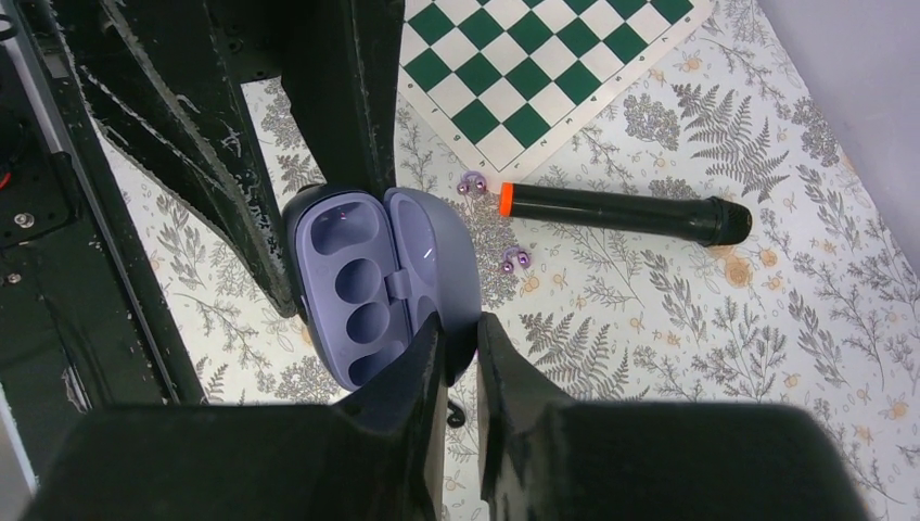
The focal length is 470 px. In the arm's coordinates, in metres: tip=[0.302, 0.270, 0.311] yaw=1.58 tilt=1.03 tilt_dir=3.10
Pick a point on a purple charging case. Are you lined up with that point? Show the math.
Purple charging case: at (384, 255)
Spot straight below the gripper: (461, 323)
Offset right in the image ≈ -0.023 m
Offset up in the image ≈ 0.018 m
Image right, in the arm's axes = (cos(yaw), sin(yaw)) = (cos(1.58), sin(1.58)) = (-0.009, 1.000)
Image up, in the arm's axes = (-sin(yaw), cos(yaw)) = (-1.000, -0.009)
Move = offset right × image right + offset up × image up = -0.023 × (-0.009, 1.000) + 0.018 × (-1.000, -0.009) = (-0.018, -0.023) m
Goal = tip + move = (0.302, 0.270) + (-0.018, -0.023) = (0.284, 0.247) m
Length of the move = √((-0.018)² + (-0.023)²) = 0.029 m
Lined up (within 0.02 m)? 0.029 ≥ 0.02, so no
